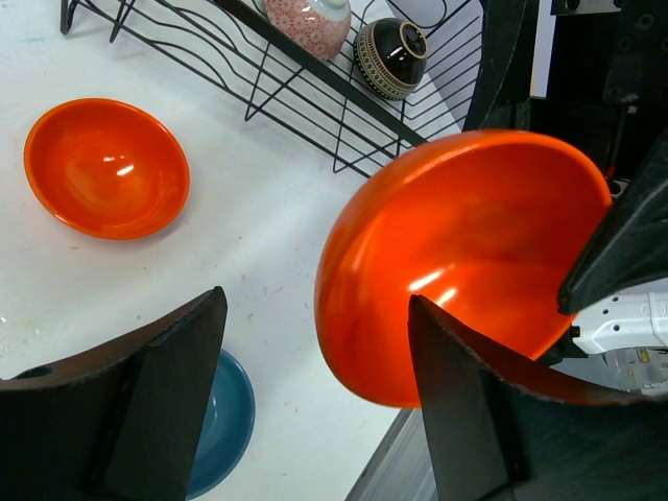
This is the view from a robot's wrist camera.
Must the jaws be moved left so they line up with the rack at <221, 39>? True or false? True.
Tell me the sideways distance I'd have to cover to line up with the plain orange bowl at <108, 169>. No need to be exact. 179 mm to the left.
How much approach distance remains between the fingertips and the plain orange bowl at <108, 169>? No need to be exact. 178 mm.
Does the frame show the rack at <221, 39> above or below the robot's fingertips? Above.
